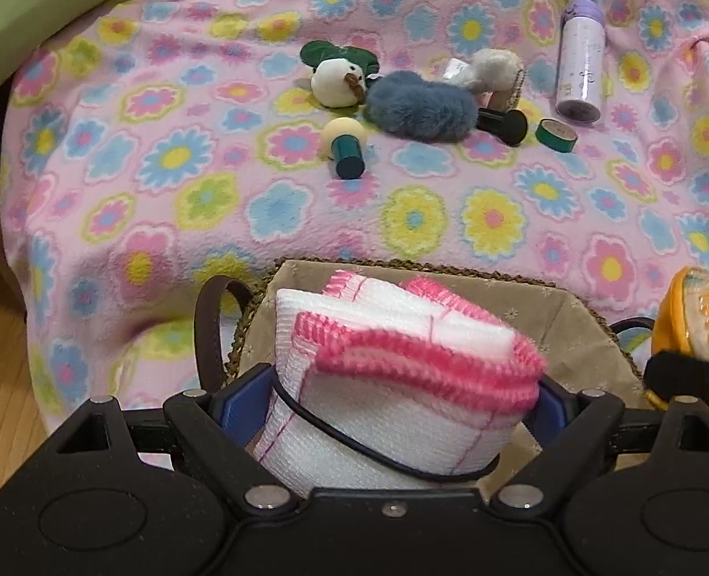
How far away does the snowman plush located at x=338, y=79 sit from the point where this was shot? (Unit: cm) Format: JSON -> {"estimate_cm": 37.8}
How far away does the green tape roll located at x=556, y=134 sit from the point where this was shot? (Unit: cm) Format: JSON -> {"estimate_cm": 41.3}
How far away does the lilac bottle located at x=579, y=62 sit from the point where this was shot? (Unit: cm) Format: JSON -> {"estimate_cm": 44.1}
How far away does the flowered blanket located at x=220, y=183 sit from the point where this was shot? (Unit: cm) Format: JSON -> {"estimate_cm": 31.7}
